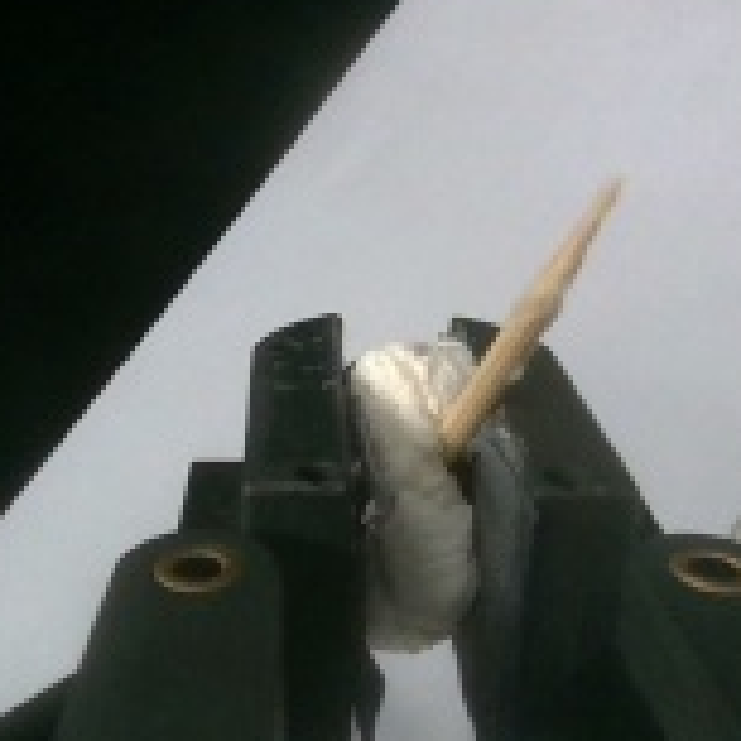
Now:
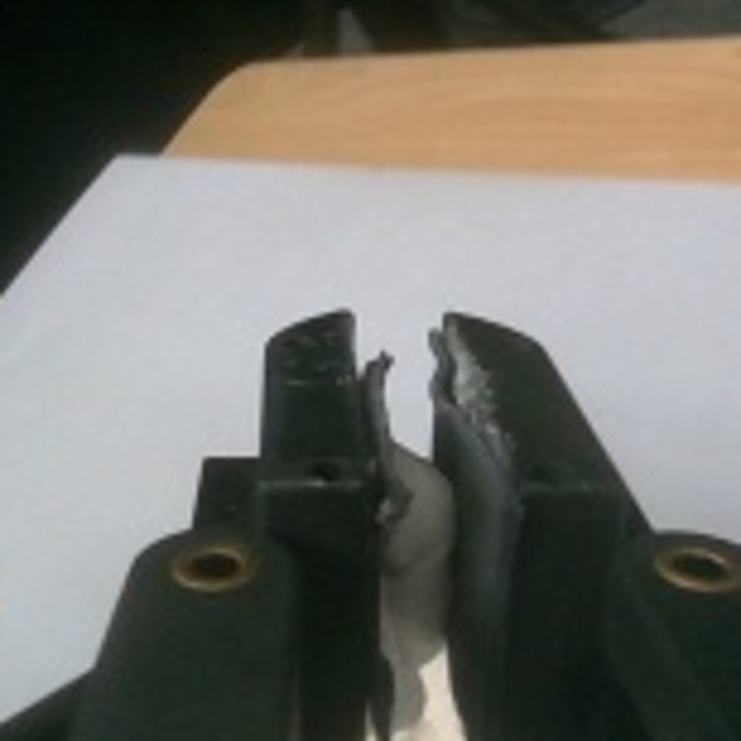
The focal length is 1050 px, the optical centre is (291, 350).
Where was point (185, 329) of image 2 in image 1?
[559, 125]
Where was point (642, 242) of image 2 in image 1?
out of view
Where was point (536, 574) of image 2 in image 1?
on the gripper
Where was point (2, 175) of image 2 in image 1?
[282, 22]
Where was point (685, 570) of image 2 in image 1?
on the gripper
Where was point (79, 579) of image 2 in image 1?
hidden
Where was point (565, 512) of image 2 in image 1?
on the gripper
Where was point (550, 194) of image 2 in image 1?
out of view
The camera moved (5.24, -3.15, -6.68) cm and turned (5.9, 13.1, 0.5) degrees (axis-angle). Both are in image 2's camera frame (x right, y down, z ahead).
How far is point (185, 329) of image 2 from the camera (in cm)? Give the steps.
Match in image 1: (559, 125)
Lens distortion: small
With the camera's turn undone = (559, 125) rotated by (-5.9, -13.1, -0.5) degrees = (309, 240)
Parallax in x = 309 - 185 = 124 px
Pixels from centre = 309 - 291 = 18 px
Depth = (focal length × move right - pixels from centre × move ahead) / parallax = (1050 × 5.24 - 18 × (-6.68)) / 124 = (5502 - (-120.24)) / 124 = 5622.24 / 124 = 45.3 cm
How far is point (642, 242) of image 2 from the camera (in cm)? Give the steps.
Match in image 1: out of view, so can't triangulate
Depth by eye ≈ 34.2 cm
